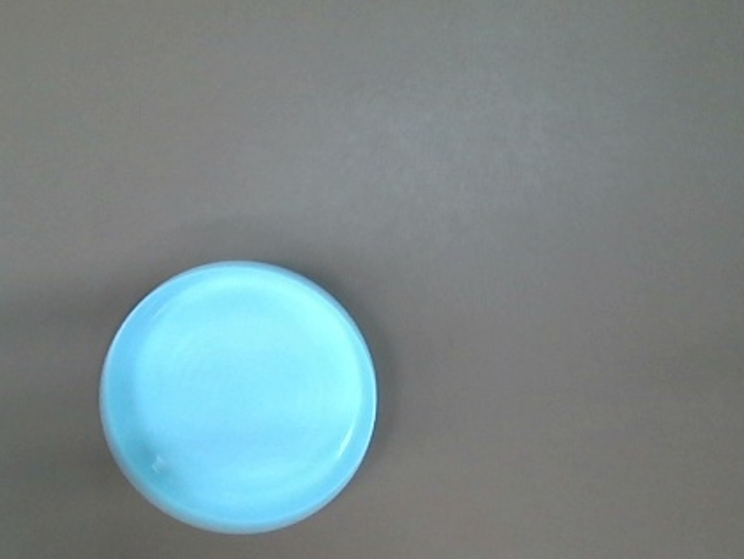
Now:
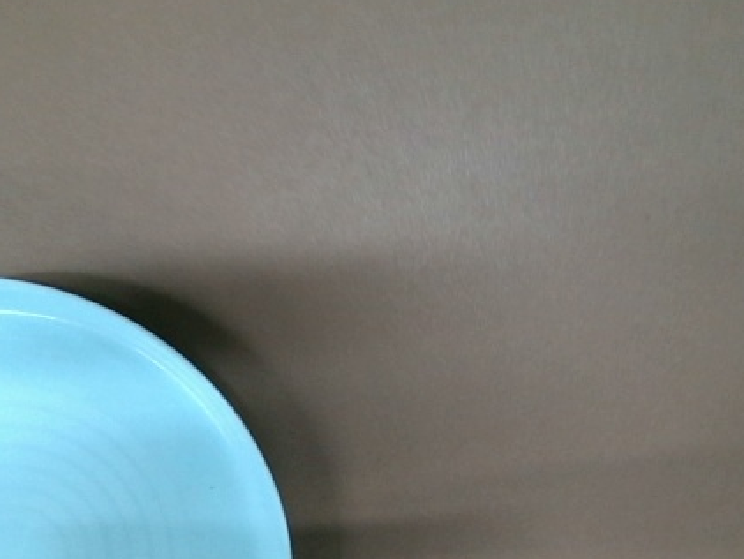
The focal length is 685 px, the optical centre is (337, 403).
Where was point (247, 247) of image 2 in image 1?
[351, 248]
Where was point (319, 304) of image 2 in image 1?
[384, 273]
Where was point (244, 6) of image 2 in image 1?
[350, 140]
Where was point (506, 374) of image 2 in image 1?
[472, 304]
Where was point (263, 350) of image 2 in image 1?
[358, 296]
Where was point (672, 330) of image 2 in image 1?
[549, 281]
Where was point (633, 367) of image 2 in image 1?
[532, 299]
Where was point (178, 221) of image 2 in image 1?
[319, 237]
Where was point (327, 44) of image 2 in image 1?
[387, 156]
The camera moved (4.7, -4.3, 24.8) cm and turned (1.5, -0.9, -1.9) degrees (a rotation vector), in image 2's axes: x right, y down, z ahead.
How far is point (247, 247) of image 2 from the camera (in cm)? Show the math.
Same point in image 1: (351, 248)
Lens distortion: small
Without the rotation = (351, 248) rotated by (-1.5, 0.9, 1.9) degrees = (366, 267)
Disparity in x = 366 − 247 = 119 px
Pixels from centre = 366 − 337 = 29 px
Depth = (focal length × move right − pixels from centre × move ahead) ÷ disparity = (685 × 4.7 − 29 × 24.8) ÷ 119 = (3219.5 − 719.2) ÷ 119 = 2500.3 ÷ 119 = 21.0 cm
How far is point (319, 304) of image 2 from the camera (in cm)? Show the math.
Same point in image 1: (384, 273)
Lens distortion: small
Without the rotation = (384, 273) rotated by (-1.5, 0.9, 1.9) degrees = (399, 293)
Disparity in x = 399 − 319 = 80 px
Pixels from centre = 399 − 337 = 62 px
Depth = (focal length × move right − pixels from centre × move ahead) ÷ disparity = (685 × 4.7 − 62 × 24.8) ÷ 80 = (3219.5 − 1537.6) ÷ 80 = 1681.9 ÷ 80 = 21.0 cm
